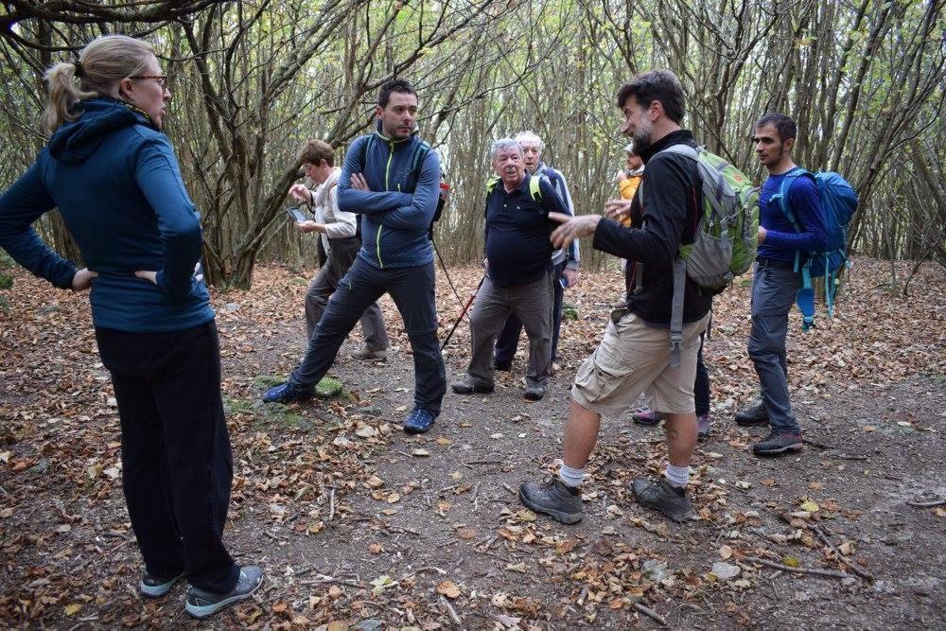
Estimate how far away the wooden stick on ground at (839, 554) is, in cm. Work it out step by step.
Endpoints: (807, 526), (871, 583)
Real size ≈ 39.9 cm
Size in pixels = √((871 - 807)² + (583 - 526)²) = 86 px
Focal length ≈ 610 px
Depth = focal length · real size / size in pixels = 610 · 39.9 / 86 = 283.0 cm
